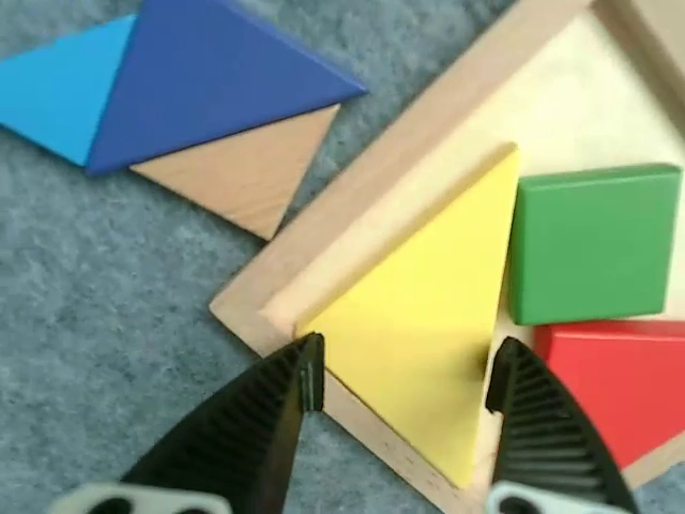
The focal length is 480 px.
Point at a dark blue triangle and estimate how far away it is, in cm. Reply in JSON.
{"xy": [204, 75], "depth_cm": 9.9}
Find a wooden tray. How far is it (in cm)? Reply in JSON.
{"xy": [353, 182], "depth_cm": 10.7}
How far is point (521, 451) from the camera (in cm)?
8.4
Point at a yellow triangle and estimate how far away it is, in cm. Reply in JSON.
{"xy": [417, 322], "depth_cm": 11.8}
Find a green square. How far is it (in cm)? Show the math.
Position in the image: (594, 241)
Edges: (589, 171), (602, 318)
Apparent size = sqrt((602 - 589)^2 + (318 - 171)^2) = 148 px
Actual size: about 3.5 cm
Distance from the camera = focal length * actual size / apparent size = 480 * 3.5 / 148 = 11.4 cm
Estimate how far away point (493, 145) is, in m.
0.11
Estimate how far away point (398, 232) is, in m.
0.12
